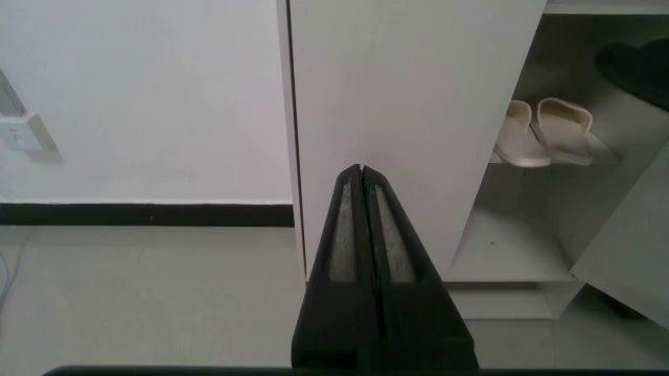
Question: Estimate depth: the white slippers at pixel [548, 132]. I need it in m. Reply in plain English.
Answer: The distance from the camera to the white slippers at pixel [548, 132] is 0.576m.

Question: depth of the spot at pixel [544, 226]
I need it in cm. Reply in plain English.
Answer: The distance between the lens and the spot at pixel [544, 226] is 74.6cm.

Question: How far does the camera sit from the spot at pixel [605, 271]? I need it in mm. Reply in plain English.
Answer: Relative to the camera, the spot at pixel [605, 271] sits at a depth of 602mm.

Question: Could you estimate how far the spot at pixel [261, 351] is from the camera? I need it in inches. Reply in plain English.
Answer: The camera is separated from the spot at pixel [261, 351] by 27.3in.

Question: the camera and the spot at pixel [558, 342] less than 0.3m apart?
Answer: no

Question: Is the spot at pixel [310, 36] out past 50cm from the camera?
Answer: no

